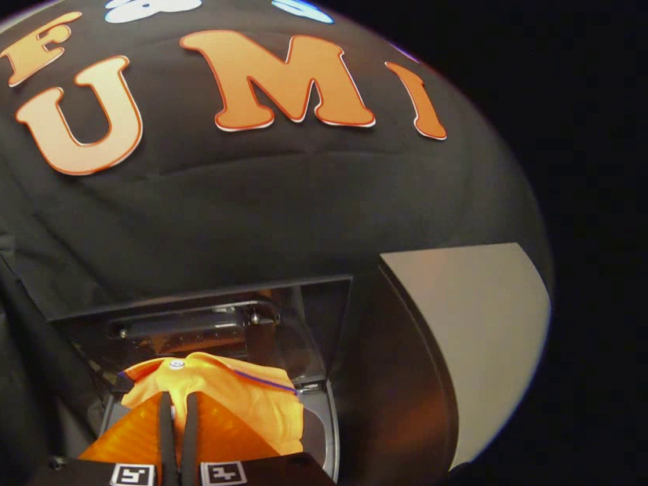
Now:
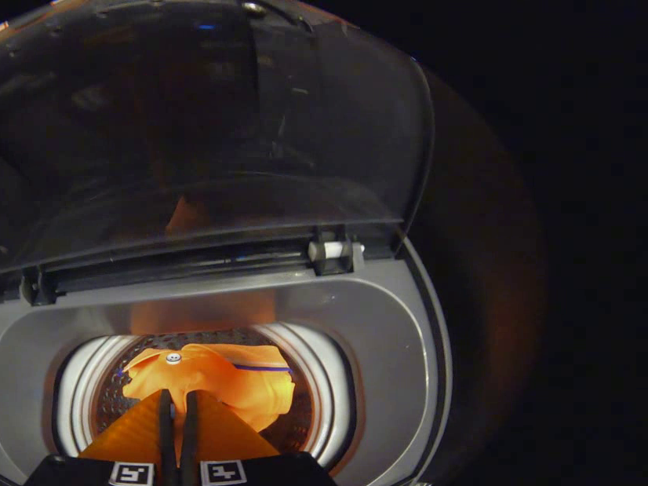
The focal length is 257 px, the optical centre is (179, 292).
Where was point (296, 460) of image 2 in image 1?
on the gripper
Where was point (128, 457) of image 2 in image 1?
on the gripper
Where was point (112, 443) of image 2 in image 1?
on the gripper
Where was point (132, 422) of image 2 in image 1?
on the gripper
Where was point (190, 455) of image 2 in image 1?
on the gripper
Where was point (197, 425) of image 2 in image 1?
on the gripper
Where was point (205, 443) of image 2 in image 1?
on the gripper
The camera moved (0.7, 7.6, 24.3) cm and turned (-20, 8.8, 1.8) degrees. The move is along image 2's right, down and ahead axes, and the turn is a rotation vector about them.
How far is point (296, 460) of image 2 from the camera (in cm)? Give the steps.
In image 1: it moves with the camera, so can't triangulate
Depth ≈ 6.4 cm
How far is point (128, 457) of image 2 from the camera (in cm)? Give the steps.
In image 1: it moves with the camera, so can't triangulate
Depth ≈ 7.8 cm
